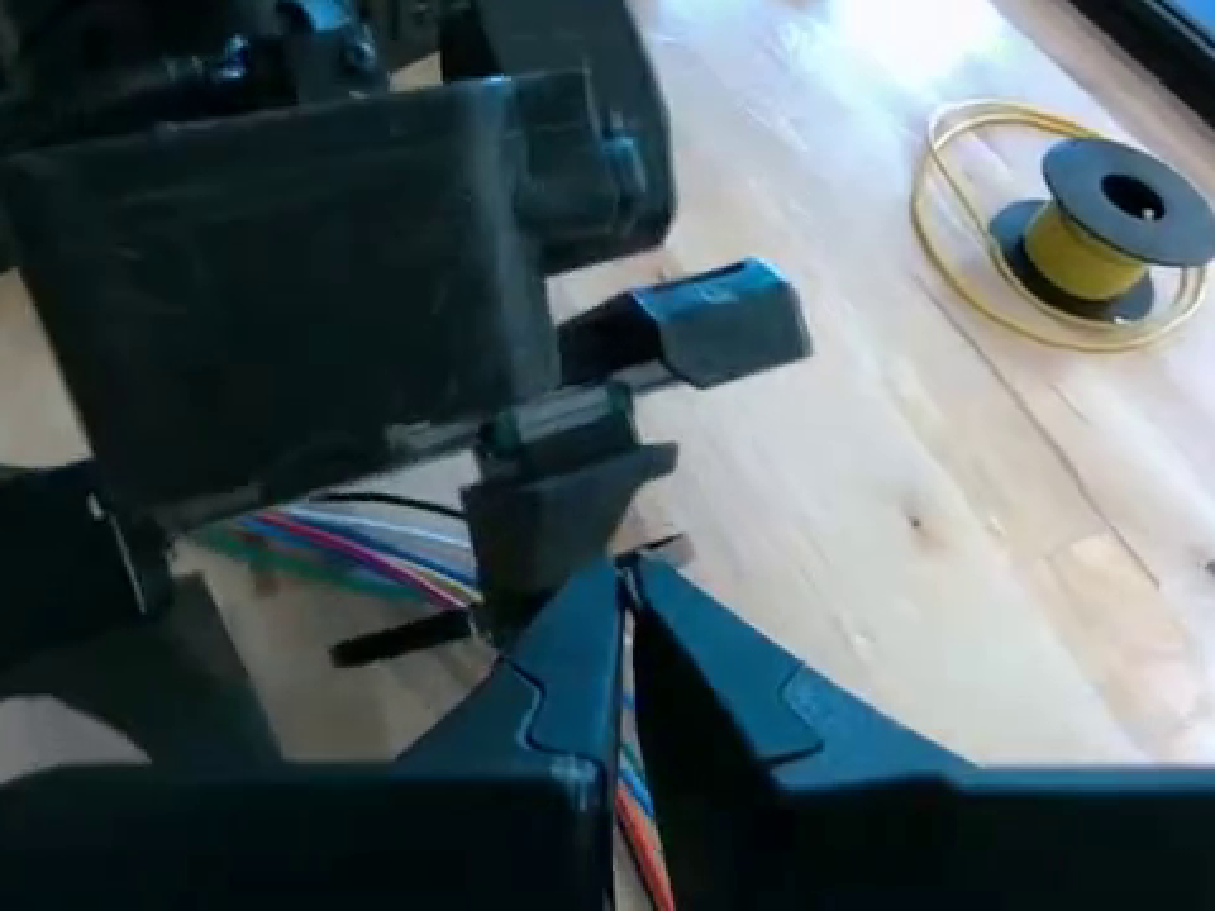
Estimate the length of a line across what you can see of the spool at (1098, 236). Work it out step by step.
True span ≈ 6.7 cm
Edges: (1038, 298), (1168, 167)
Span in pixels = √((1168 - 1038)² + (298 - 167)²) = 185 px
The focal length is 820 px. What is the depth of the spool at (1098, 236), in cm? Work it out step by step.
Depth = focal length × true span / span in pixels = 820 × 6.7 / 185 = 29.7 cm
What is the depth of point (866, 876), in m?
0.043
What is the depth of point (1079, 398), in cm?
28.1
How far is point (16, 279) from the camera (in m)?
0.235
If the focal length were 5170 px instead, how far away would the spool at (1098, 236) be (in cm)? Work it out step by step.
Depth = focal length × true span / span in pixels = 5170 × 6.7 / 185 = 187.2 cm
